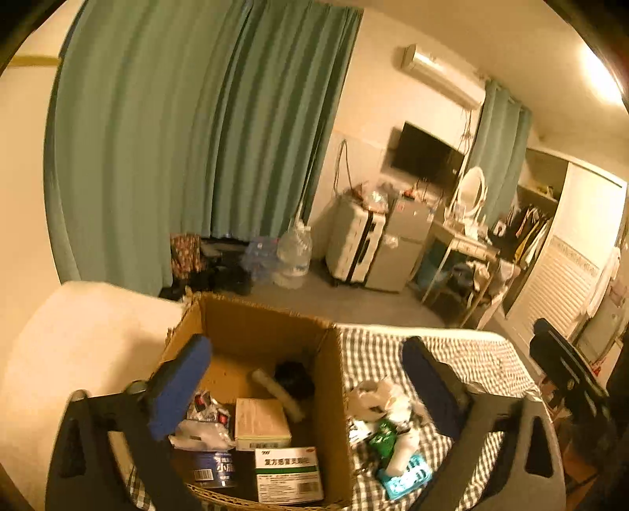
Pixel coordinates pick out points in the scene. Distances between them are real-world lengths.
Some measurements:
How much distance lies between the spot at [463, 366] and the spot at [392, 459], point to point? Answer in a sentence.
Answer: The spot at [463, 366] and the spot at [392, 459] are 37.0 cm apart.
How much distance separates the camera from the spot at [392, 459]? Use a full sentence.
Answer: The distance between the camera and the spot at [392, 459] comes out to 27.8 cm.
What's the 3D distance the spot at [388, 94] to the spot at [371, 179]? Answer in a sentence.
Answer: The segment joining the spot at [388, 94] and the spot at [371, 179] has a length of 77.8 cm.
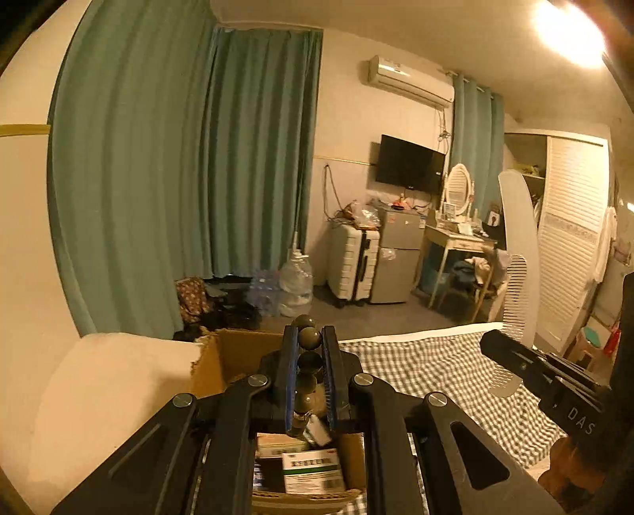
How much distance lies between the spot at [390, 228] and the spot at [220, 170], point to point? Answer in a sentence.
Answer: The spot at [390, 228] and the spot at [220, 170] are 138.8 cm apart.
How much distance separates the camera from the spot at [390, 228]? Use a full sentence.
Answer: The distance between the camera and the spot at [390, 228] comes out to 170.7 cm.
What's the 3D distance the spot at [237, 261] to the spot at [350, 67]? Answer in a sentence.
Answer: The segment joining the spot at [237, 261] and the spot at [350, 67] has a length of 200.1 cm.
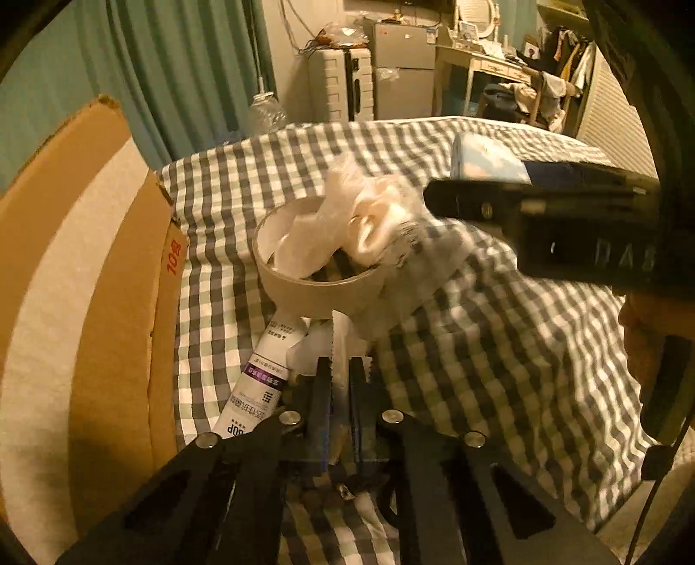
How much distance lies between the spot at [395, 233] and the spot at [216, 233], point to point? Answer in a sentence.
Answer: The spot at [395, 233] and the spot at [216, 233] are 15.2 cm apart.
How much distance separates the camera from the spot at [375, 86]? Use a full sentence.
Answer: The distance between the camera and the spot at [375, 86] comes out to 115.8 cm.
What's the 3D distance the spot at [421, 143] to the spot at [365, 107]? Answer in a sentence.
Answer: The segment joining the spot at [421, 143] and the spot at [365, 107] has a length of 128.1 cm.
